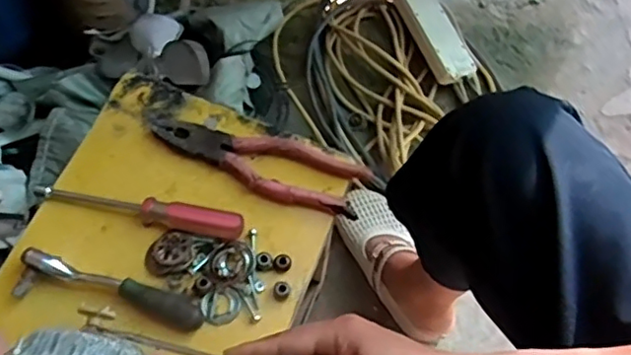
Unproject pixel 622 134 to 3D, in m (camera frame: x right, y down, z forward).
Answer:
(0.538, -0.075, 1.062)

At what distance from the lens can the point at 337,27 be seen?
111.1cm

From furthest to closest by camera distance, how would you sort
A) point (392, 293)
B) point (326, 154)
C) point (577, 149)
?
point (392, 293) > point (326, 154) > point (577, 149)

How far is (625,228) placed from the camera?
18.13 inches

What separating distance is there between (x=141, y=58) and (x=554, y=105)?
697mm

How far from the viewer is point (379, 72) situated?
1068 millimetres

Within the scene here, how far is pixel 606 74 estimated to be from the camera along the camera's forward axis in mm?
1110

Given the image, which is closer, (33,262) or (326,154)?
(33,262)

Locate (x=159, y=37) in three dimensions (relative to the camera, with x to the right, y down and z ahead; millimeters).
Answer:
(-253, -226, 981)

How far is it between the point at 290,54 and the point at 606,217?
76.3 centimetres

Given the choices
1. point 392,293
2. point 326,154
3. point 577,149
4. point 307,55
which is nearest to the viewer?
point 577,149

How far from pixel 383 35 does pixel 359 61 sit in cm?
7.7

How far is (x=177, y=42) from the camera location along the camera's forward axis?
0.95 meters

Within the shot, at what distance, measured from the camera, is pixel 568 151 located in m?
0.47

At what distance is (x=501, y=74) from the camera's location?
1.10m

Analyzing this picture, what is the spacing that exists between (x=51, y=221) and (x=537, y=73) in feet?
2.92

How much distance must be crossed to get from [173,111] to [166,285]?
0.537 ft

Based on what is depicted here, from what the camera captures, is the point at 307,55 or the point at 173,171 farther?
the point at 307,55

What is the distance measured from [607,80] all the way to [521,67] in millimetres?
162

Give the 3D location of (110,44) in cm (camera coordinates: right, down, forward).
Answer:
(-33.9, -22.0, 100.4)

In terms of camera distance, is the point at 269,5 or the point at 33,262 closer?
the point at 33,262

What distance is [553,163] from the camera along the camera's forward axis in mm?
463

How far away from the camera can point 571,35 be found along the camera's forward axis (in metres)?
1.13
